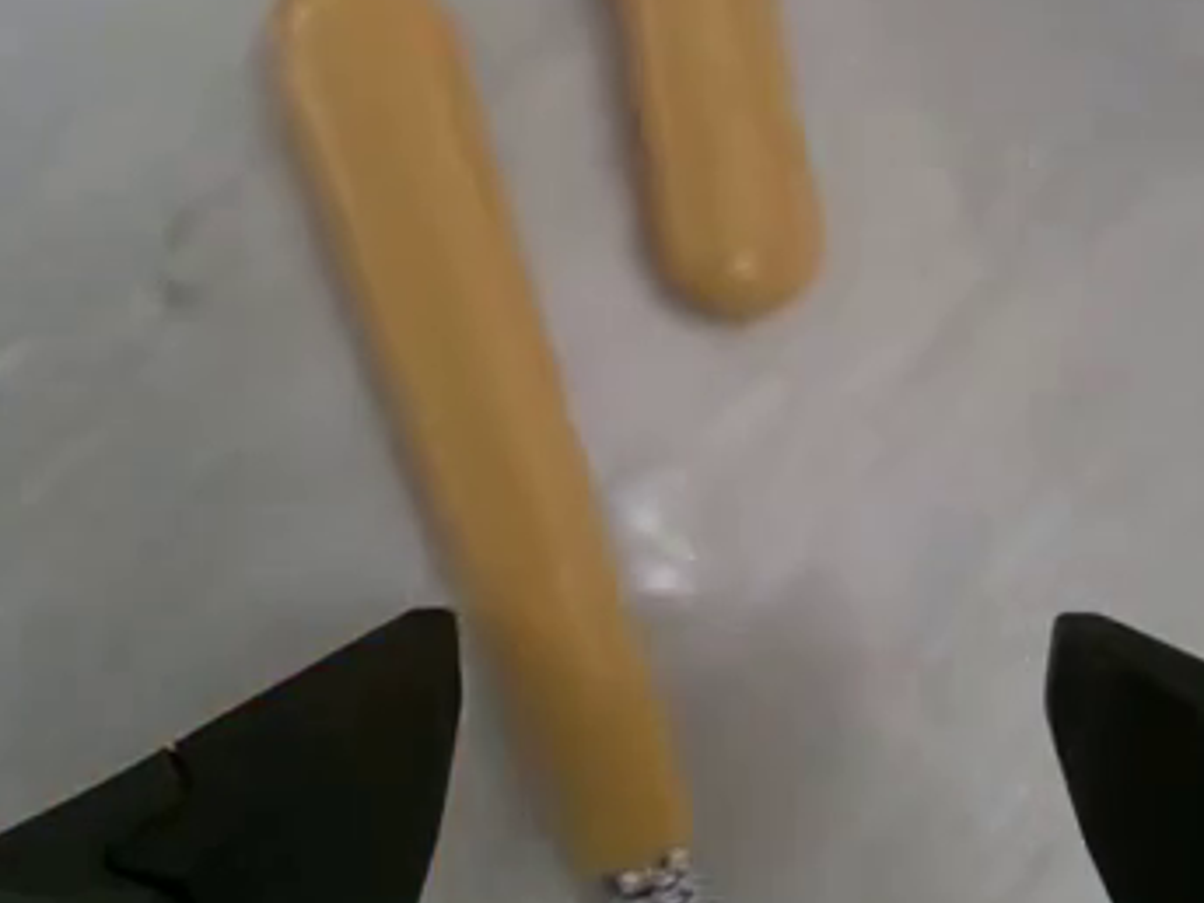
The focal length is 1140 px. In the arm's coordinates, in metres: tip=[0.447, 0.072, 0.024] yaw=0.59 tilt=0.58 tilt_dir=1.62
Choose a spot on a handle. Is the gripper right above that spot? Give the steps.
Handle: at (393, 134)
Where the gripper would land: (666, 653)
Error right in the picture: about -0.035 m
Error up in the picture: about 0.052 m
Picture right, in the arm's axes = (cos(yaw), sin(yaw)) = (cos(0.59), sin(0.59)) = (0.831, 0.556)
Picture up, in the arm's axes = (-sin(yaw), cos(yaw)) = (-0.556, 0.831)
Move = error right * picture right + error up * picture up = -0.035 * (0.831, 0.556) + 0.052 * (-0.556, 0.831) = (-0.058, 0.024) m
Goal = tip + move = (0.447, 0.072) + (-0.058, 0.024) = (0.389, 0.096) m
Distance to move = sqrt((-0.058)^2 + 0.024^2) = 0.063 m
Lined up (within 0.02 m)? 0.063 >= 0.02, so no
